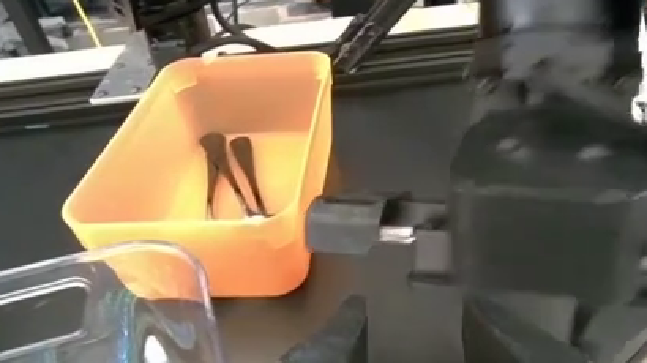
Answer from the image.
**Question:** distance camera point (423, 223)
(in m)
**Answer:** 0.195 m.

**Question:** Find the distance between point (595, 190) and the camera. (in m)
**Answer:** 0.112 m.

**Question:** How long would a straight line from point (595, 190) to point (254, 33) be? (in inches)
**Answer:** 20.8 in.

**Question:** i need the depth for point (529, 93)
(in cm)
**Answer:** 16.2 cm.

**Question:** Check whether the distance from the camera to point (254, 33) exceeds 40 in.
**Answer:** No.

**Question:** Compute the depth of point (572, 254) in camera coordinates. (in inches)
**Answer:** 4.6 in.

